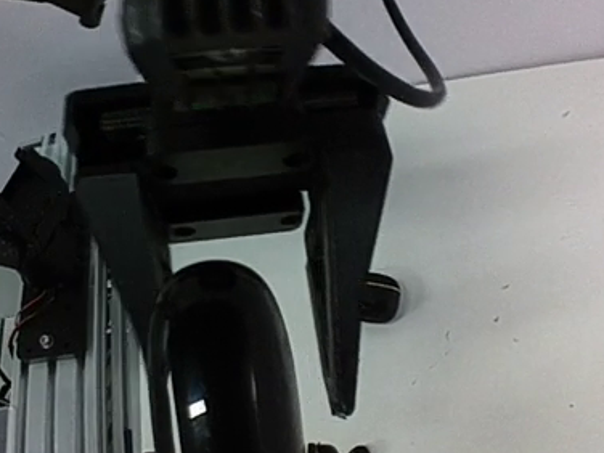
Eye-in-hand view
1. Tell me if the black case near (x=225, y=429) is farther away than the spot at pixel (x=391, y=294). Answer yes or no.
No.
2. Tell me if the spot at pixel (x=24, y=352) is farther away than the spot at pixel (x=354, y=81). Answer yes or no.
Yes.
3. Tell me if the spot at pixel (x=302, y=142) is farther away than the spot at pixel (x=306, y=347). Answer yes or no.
No.
